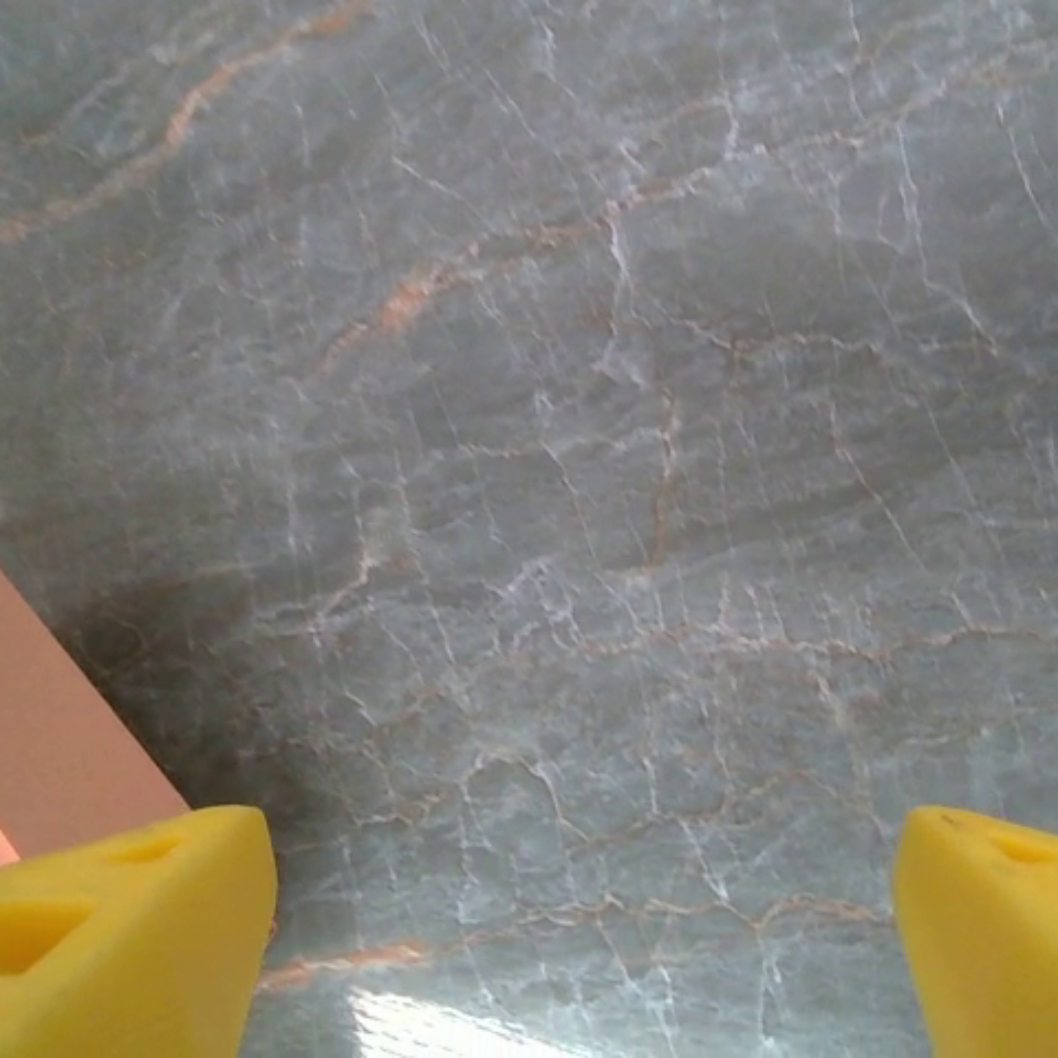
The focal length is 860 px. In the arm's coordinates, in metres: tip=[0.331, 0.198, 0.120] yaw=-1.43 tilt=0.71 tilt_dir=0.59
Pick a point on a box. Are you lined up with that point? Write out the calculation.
Box: pixel (1, 761)
Where the gripper would land if lowered straight down: (748, 759)
Offset right in the picture ≈ -0.141 m
Offset up in the picture ≈ 0.001 m
Picture right, in the arm's axes = (cos(yaw), sin(yaw)) = (cos(-1.43), sin(-1.43)) = (0.140, -0.990)
Picture up, in the arm's axes = (-sin(yaw), cos(yaw)) = (0.990, 0.140)
Move = offset right × picture right + offset up × picture up = -0.141 × (0.140, -0.990) + 0.001 × (0.990, 0.140) = (-0.019, 0.140) m
Goal = tip + move = (0.331, 0.198) + (-0.019, 0.140) = (0.312, 0.338) m
Distance to move = √((-0.019)² + 0.140²) = 0.141 m
Lined up (within 0.02 m)? 0.141 ≥ 0.02, so no
